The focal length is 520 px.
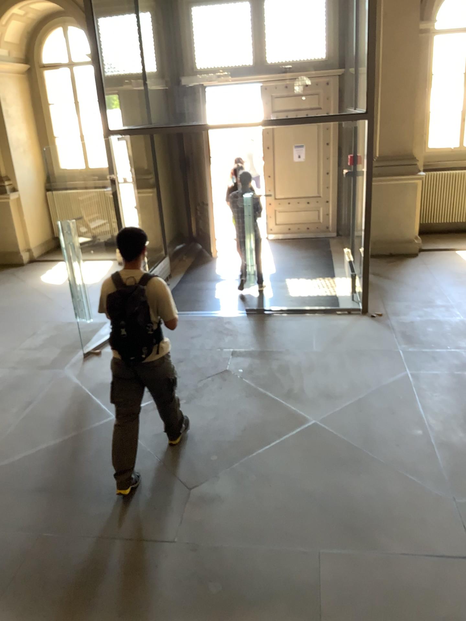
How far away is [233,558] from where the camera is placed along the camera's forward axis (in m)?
3.11

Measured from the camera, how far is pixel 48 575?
3076 mm

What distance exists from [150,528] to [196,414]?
1.38m

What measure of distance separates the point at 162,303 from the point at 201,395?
174cm

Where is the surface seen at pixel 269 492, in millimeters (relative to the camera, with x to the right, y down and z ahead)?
(260, 1311, 3611)

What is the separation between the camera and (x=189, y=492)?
3.66 m

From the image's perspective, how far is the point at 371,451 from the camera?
13.0 ft

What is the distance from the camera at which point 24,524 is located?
3469mm

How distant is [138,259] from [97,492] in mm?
1694

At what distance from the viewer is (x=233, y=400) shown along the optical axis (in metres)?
4.84

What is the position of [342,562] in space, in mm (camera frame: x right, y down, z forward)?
(641, 1507, 3023)

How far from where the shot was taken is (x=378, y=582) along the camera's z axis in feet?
9.46

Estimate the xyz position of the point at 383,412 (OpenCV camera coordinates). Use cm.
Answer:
(128, 92, 441)

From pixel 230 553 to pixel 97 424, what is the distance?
1.91 meters

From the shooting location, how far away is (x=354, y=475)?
3723mm

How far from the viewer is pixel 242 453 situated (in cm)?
405

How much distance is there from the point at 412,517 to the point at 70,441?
270 cm
